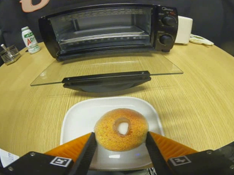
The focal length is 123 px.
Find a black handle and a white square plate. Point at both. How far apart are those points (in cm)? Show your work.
Black handle: at (106, 80), depth ≈ 19.1 cm
White square plate: at (80, 118), depth ≈ 18.7 cm
Offset across the image ≈ 8.2 cm
Depth offset = 19.1 - 18.7 = 0.4 cm
Distance = sqrt(offset across the image^2 + depth offset^2) = sqrt(8.2^2 + 0.4^2) = 8.2 cm
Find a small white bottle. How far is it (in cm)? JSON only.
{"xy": [30, 39], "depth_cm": 42.1}
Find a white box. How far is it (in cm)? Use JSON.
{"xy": [184, 29], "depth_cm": 36.4}
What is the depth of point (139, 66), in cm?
28.7
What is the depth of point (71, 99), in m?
0.22
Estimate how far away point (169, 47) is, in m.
0.32
